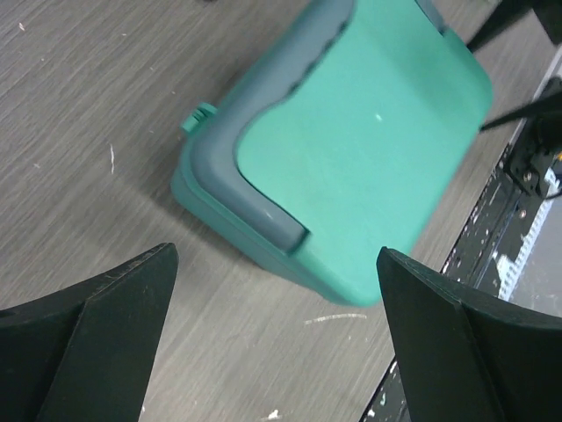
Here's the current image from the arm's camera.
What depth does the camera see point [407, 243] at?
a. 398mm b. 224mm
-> b
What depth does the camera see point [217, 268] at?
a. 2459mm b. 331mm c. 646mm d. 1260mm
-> b
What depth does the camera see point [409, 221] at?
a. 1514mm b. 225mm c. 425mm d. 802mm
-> b
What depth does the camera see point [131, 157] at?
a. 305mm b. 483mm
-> a
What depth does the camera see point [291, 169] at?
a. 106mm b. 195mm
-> b
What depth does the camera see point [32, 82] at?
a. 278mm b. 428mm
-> a
